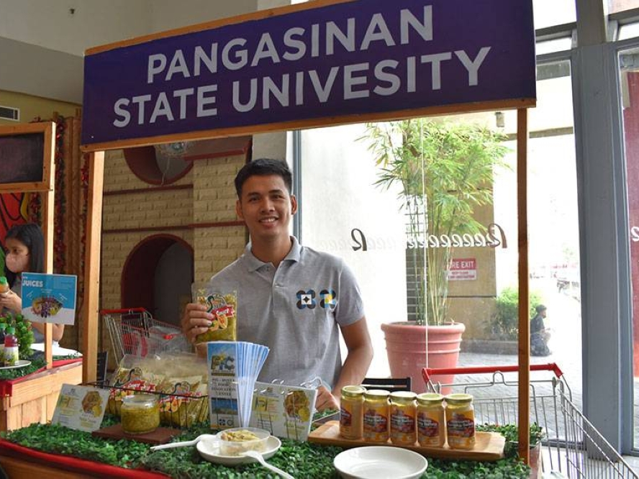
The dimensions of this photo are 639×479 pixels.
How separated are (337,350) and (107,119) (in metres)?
1.38

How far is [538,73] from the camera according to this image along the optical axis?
4.56 metres

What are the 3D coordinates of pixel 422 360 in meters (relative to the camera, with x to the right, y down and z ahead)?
(0.89, 1.05, 4.63)

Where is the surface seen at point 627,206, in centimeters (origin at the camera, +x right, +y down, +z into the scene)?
(241, -26, 416)

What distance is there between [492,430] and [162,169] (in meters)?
6.68

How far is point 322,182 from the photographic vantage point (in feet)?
18.0

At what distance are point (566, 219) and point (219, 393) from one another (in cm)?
366

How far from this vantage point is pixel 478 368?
9.43ft

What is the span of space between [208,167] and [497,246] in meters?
3.33

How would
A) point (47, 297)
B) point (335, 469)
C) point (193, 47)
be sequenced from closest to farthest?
point (335, 469) < point (193, 47) < point (47, 297)

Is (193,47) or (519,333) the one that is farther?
(193,47)

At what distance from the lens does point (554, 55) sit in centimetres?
439

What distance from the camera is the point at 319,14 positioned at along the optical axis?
1739mm

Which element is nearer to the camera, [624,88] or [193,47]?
[193,47]

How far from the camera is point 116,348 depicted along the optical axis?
19.8 feet

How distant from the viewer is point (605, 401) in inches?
161

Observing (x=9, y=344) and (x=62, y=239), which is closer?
(x=9, y=344)

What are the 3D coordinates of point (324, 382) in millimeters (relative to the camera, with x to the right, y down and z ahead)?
(20, 610, 2281)

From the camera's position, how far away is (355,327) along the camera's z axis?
8.00ft

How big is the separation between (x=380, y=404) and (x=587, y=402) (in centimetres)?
333

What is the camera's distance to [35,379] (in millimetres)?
3143

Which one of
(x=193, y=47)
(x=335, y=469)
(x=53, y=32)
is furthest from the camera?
(x=53, y=32)

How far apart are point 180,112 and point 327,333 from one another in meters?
1.10
